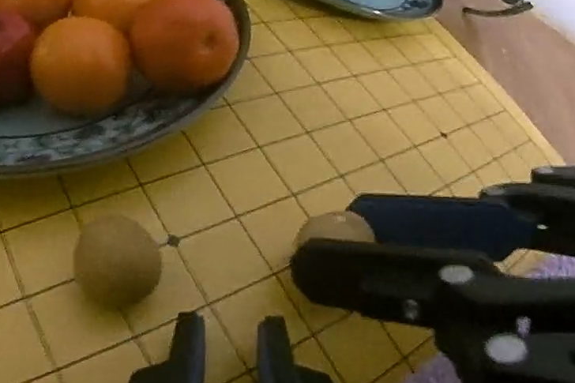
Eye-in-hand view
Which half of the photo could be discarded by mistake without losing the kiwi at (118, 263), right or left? Right
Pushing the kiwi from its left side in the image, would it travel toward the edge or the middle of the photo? The middle
